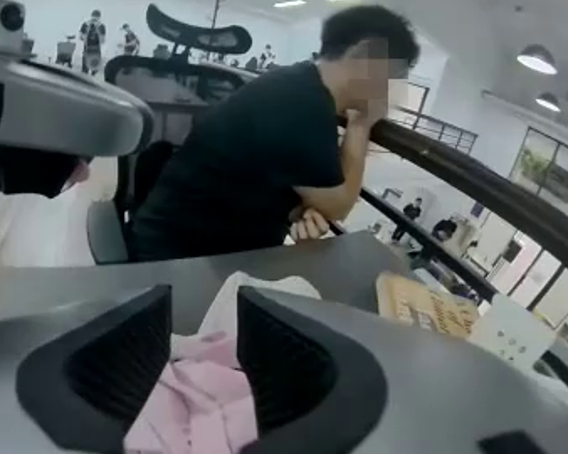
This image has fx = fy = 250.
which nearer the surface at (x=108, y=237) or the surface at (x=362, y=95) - The surface at (x=108, y=237)
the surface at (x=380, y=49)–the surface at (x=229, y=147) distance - 41.4cm
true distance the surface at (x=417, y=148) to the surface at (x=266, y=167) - 41.6cm
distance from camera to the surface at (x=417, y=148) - 65.3cm
